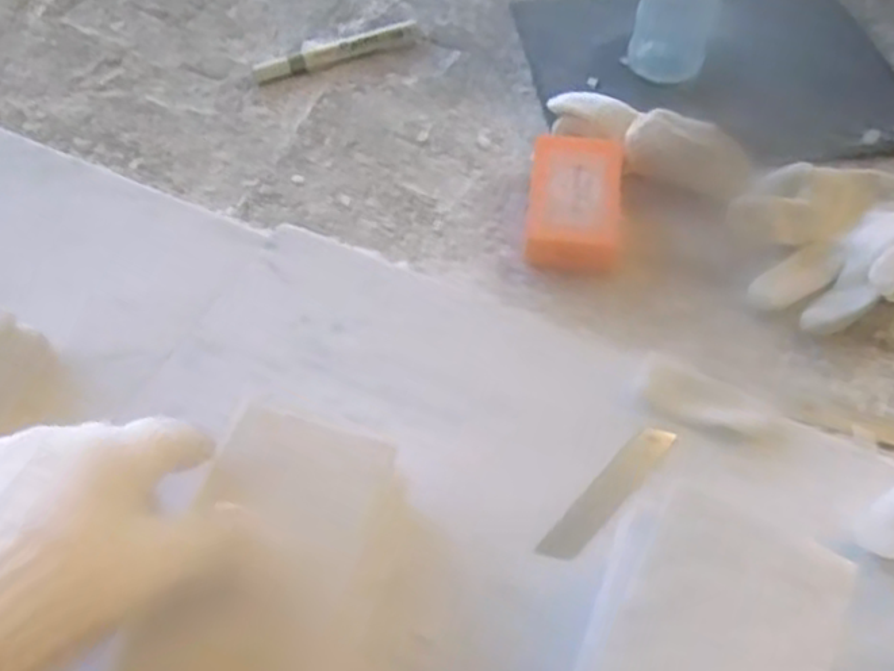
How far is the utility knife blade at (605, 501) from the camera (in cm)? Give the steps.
Edge pixels: (663, 430), (550, 557)
True span ≈ 8.8 cm
Apparent span = √((663 - 550)² + (557 - 430)²) = 170 px
Focal length ≈ 920 px
Depth = focal length · true span / apparent span = 920 · 8.8 / 170 = 47.6 cm
